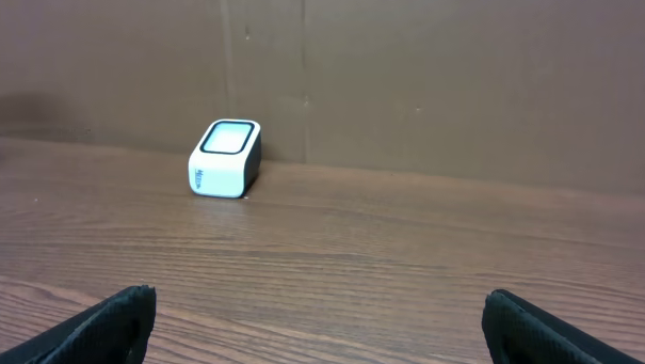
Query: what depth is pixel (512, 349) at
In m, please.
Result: approximately 0.082 meters
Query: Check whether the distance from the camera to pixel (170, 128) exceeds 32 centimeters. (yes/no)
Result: yes
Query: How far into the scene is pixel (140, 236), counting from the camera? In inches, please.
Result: approximately 17.2 inches
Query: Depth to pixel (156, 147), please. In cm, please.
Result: approximately 72.1 centimeters
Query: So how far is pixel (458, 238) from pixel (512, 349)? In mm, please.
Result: approximately 383 millimeters
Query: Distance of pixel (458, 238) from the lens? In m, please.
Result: approximately 0.441 meters
